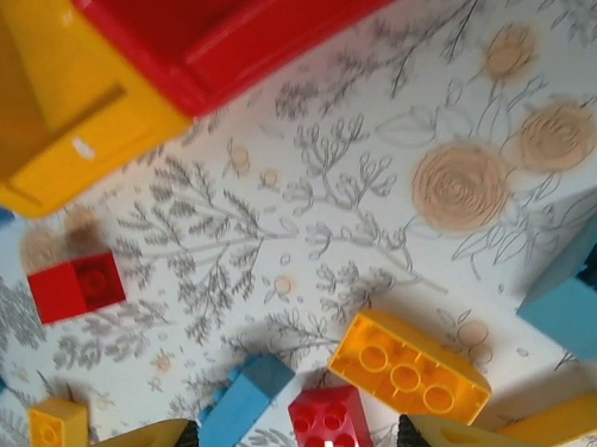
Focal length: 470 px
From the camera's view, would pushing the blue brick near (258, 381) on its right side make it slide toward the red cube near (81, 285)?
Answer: Yes.
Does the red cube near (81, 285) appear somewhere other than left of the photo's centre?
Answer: No.
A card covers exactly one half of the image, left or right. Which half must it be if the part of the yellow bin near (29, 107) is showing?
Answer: Right.
